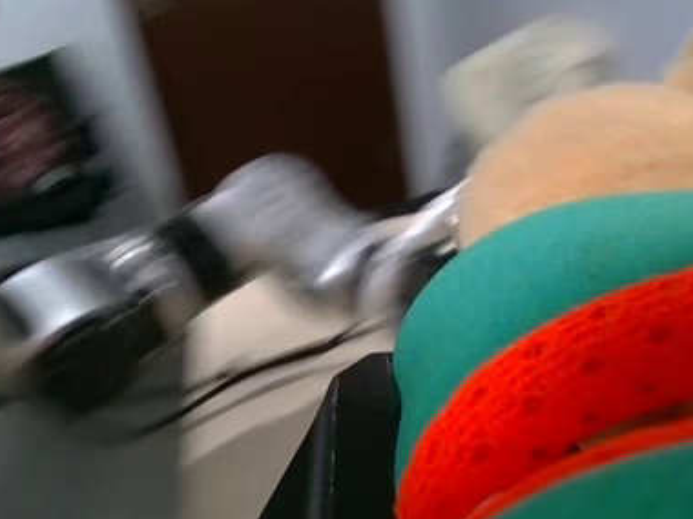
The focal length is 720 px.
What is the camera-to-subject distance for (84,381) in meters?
0.323

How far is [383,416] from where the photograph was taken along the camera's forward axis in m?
0.073

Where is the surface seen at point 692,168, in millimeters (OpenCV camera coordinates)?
(52, -14, 106)

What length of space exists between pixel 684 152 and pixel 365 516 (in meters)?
0.078

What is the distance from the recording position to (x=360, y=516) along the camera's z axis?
63 millimetres

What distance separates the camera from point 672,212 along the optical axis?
0.065 metres

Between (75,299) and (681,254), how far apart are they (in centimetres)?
30.6

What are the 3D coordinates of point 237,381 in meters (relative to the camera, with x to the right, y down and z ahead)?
(-0.076, 0.086, 0.494)

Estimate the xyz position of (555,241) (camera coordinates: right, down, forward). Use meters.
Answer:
(0.020, -0.002, 0.069)

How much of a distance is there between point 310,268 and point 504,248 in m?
0.316

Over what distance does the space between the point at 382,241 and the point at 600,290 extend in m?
0.310

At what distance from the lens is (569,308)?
62mm

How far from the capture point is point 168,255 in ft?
1.195

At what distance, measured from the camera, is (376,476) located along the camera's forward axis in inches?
2.62

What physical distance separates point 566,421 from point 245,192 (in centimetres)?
35.5

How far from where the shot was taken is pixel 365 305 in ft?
1.217

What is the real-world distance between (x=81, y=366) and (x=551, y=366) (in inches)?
11.80

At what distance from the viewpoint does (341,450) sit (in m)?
0.068
